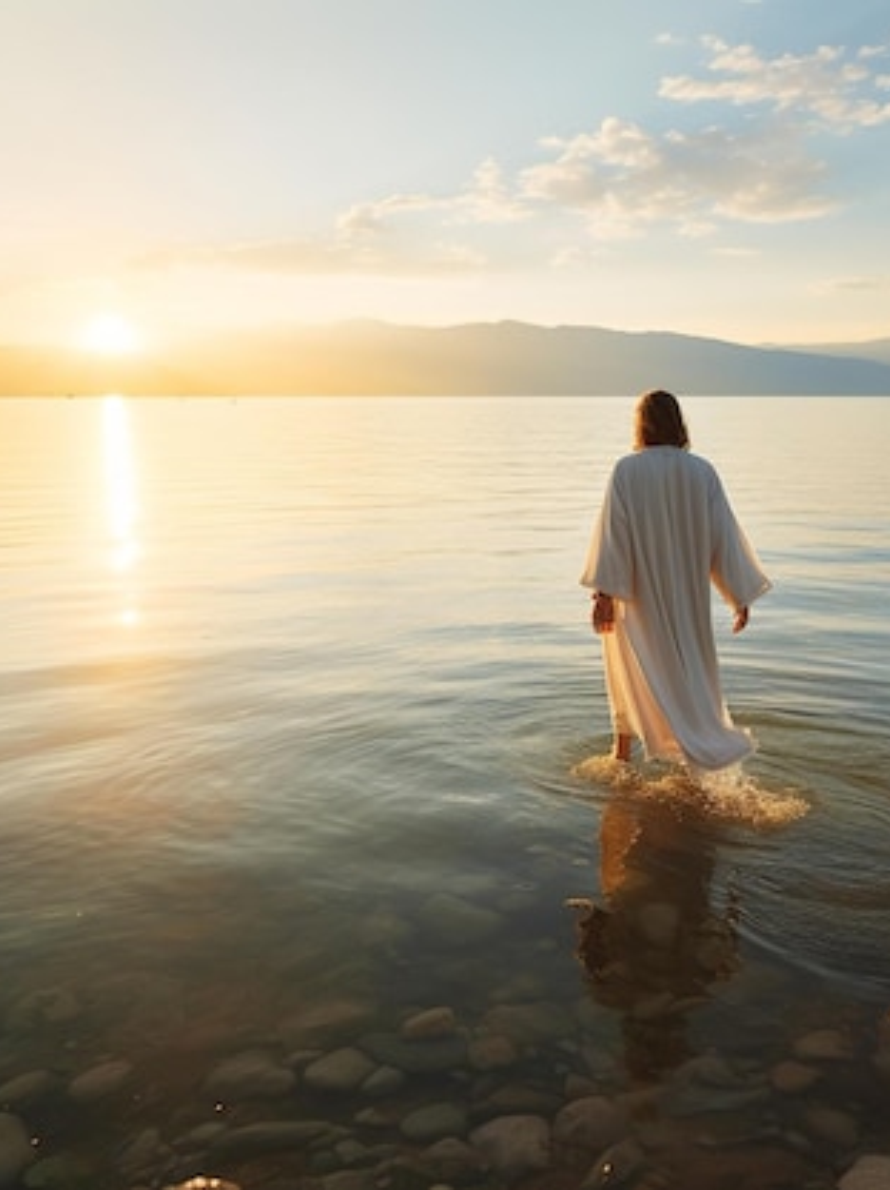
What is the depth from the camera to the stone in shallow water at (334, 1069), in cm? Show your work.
Opposite edges: (306, 1085), (371, 1059)
Actual size parallel to the image plane ≈ 33.6 cm
Size in pixels = sqrt((371 - 306)^2 + (1085 - 1059)^2) = 70 px
Focal length ≈ 960 px
Depth = focal length * actual size / size in pixels = 960 * 33.6 / 70 = 460.8 cm
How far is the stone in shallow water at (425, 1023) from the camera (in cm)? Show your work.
Opposite edges: (400, 1030), (457, 1019)
Actual size parallel to the image plane ≈ 30.0 cm
Size in pixels = sqrt((457 - 400)^2 + (1030 - 1019)^2) = 58 px
Depth = focal length * actual size / size in pixels = 960 * 30.0 / 58 = 496.6 cm
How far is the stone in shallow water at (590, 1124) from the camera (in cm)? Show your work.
Opposite edges: (552, 1124), (628, 1124)
Actual size parallel to the image plane ≈ 33.2 cm
Size in pixels = 628 - 552 = 76 px
Depth = focal length * actual size / size in pixels = 960 * 33.2 / 76 = 419.4 cm
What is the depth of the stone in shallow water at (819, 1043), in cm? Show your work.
Opposite edges: (793, 1045), (853, 1045)
Actual size parallel to the image plane ≈ 29.3 cm
Size in pixels = 853 - 793 = 60 px
Depth = focal length * actual size / size in pixels = 960 * 29.3 / 60 = 468.8 cm
